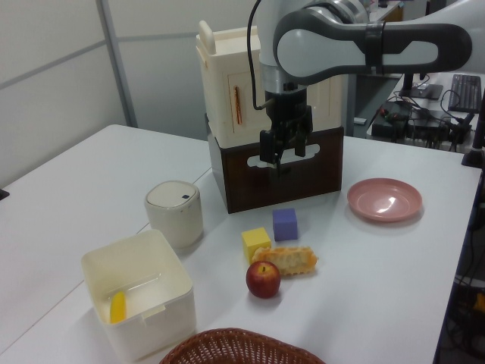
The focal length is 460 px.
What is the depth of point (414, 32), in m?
0.569
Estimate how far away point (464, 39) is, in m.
0.555
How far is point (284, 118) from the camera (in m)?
0.821
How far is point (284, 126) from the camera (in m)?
0.839
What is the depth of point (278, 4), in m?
0.709
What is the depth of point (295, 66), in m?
0.644
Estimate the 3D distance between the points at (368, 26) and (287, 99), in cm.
22.6
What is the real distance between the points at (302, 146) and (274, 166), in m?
0.099
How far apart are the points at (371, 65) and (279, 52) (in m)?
0.129
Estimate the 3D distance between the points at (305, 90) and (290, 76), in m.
0.153
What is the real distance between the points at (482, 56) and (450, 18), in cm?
6.2
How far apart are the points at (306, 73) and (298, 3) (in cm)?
13.8
